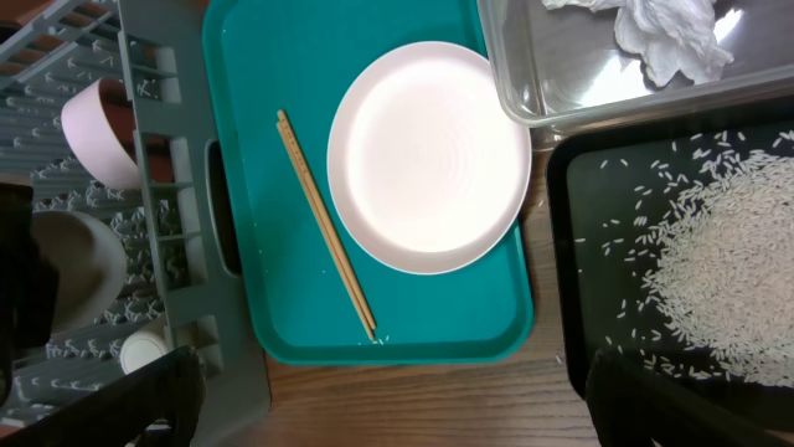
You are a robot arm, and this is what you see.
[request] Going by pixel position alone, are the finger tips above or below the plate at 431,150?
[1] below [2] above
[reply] 1
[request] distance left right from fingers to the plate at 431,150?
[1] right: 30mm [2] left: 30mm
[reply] 1
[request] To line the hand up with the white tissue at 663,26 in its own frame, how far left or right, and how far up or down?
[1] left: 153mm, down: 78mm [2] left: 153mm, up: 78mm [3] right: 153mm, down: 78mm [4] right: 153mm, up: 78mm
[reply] 4
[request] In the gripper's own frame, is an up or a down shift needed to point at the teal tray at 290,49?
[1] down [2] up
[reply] 2
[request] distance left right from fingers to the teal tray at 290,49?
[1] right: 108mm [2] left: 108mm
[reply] 2
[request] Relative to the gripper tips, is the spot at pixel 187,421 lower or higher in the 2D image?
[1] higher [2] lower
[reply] 2
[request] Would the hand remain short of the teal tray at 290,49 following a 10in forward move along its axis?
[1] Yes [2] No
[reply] 1
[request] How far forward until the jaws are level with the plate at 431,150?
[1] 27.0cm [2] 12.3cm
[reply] 1
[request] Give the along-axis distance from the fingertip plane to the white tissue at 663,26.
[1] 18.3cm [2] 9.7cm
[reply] 1
